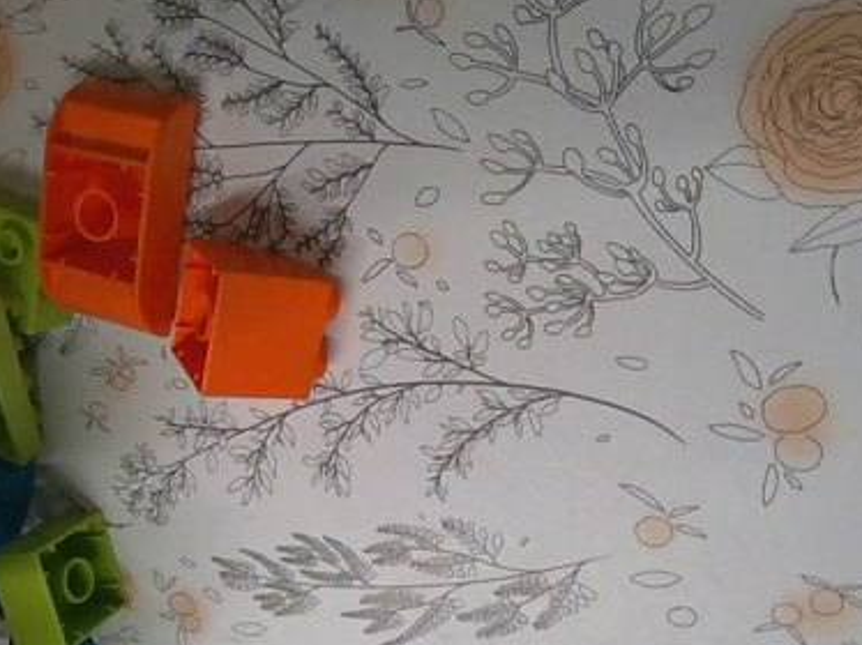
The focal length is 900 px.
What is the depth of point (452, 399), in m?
0.23
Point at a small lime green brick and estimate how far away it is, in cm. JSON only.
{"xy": [58, 581], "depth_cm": 26.0}
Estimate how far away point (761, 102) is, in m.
0.18
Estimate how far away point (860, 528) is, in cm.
19.8
